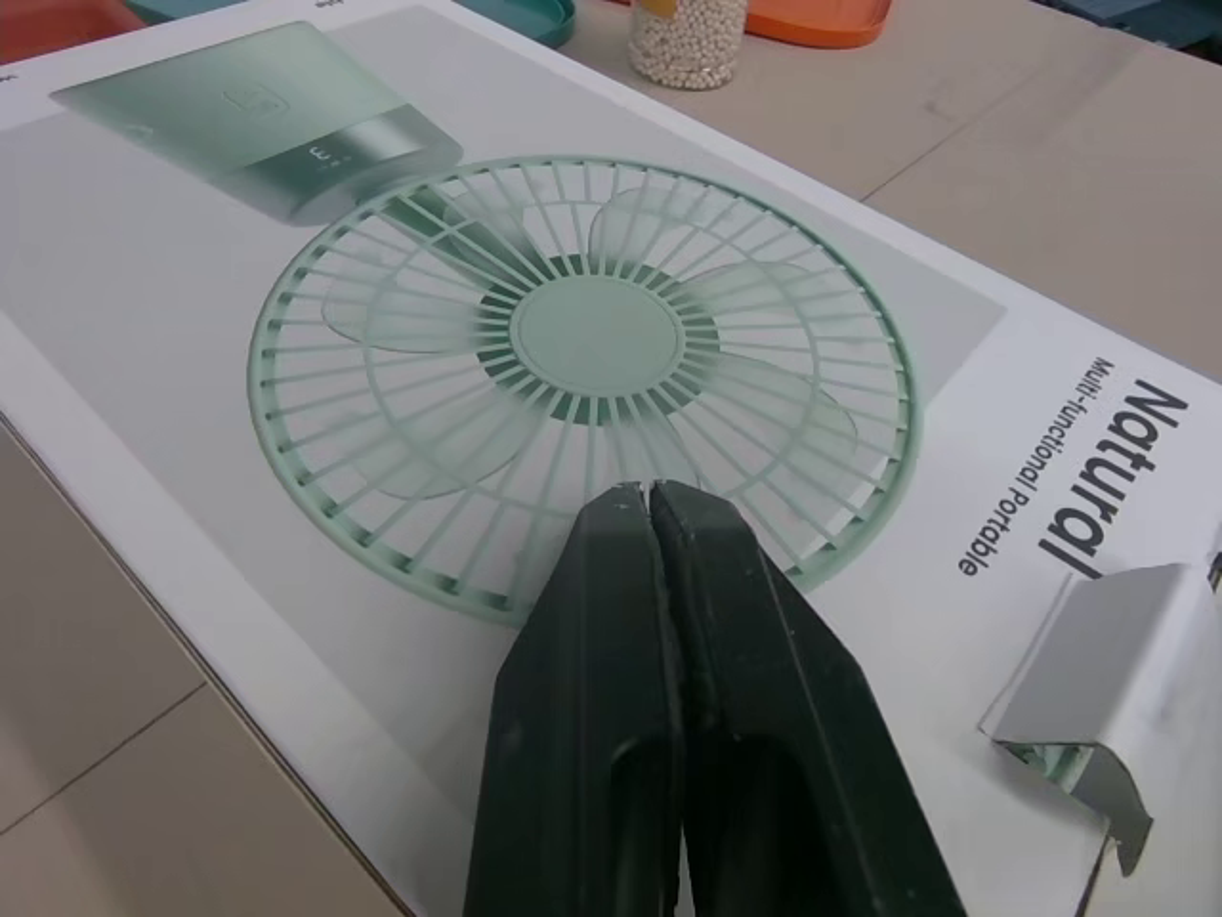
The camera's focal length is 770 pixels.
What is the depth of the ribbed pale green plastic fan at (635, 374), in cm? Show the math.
Physical size ≈ 10.8 cm
Edge pixels: (256, 422), (900, 342)
Size in pixels = √((900 - 256)² + (422 - 342)²) = 649 px
Distance from the camera = focal length · physical size / size in pixels = 770 · 10.8 / 649 = 12.8 cm
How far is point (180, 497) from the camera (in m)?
0.104
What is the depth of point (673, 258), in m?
0.147
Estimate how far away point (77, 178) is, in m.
0.143
